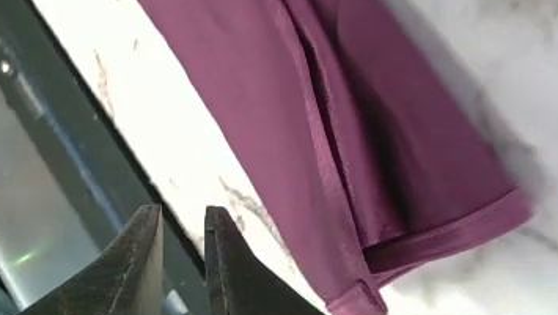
Can you tell me the distance from the gripper's fingers to the cloth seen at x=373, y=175? roughly 2.2 in
